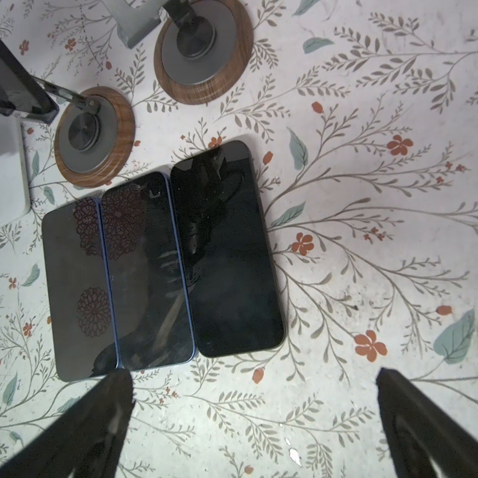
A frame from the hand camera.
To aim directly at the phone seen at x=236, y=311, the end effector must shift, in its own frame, down.
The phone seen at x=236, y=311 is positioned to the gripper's left.
